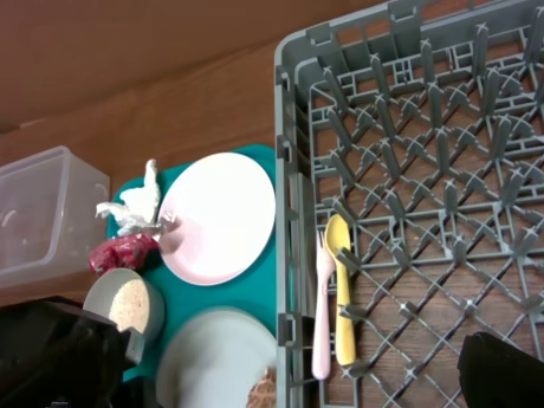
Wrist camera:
Question: Is the teal tray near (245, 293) inside 20 centimetres of the manipulator's finger tips? Reply YES or NO.
Answer: NO.

